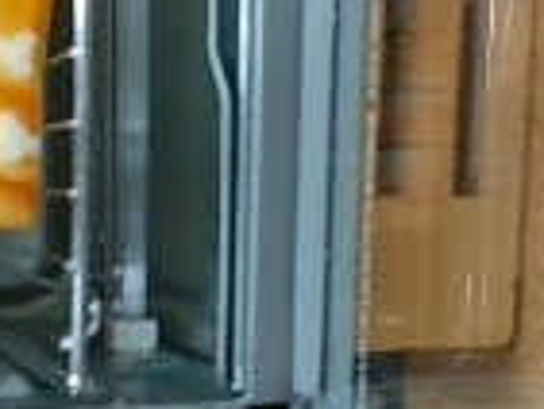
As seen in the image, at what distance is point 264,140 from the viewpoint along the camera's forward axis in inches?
12.70

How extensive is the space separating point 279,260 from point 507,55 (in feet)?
0.298

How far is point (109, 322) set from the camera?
1.365ft

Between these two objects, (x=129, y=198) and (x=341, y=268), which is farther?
(x=129, y=198)

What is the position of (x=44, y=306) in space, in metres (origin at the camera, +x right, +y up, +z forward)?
(-0.099, -0.045, 0.513)

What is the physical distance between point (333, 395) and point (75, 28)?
0.396ft

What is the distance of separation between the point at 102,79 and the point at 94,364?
0.109 m

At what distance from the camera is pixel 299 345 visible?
1.052 ft

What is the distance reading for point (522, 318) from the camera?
348 mm

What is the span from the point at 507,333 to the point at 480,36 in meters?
0.088

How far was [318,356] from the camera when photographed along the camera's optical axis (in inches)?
12.39

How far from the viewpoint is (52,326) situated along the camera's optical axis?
0.485 m

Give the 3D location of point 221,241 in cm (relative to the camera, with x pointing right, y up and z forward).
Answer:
(-1.4, -1.0, 32.8)

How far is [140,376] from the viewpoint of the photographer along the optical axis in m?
0.353

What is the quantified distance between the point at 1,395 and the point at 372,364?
0.103 meters

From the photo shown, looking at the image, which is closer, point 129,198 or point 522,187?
point 522,187

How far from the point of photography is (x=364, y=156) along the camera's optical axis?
1.001 ft

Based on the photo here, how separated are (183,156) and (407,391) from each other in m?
0.114

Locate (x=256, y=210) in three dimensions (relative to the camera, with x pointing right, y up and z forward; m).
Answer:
(-0.004, -0.002, 0.322)

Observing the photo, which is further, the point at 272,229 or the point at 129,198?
the point at 129,198

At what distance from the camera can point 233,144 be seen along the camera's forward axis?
13.08 inches
